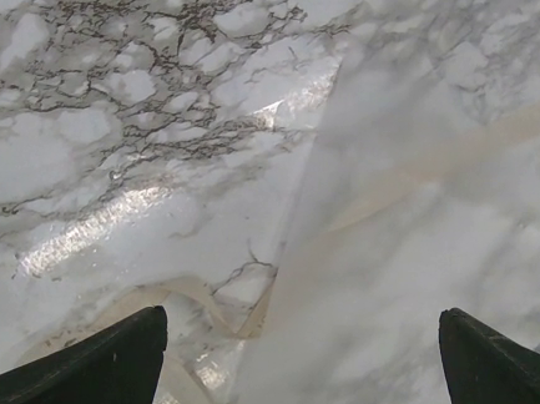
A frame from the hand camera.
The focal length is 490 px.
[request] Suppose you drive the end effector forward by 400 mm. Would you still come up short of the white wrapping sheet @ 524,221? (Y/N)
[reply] N
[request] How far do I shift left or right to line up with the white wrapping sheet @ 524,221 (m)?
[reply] Right by 0.190 m
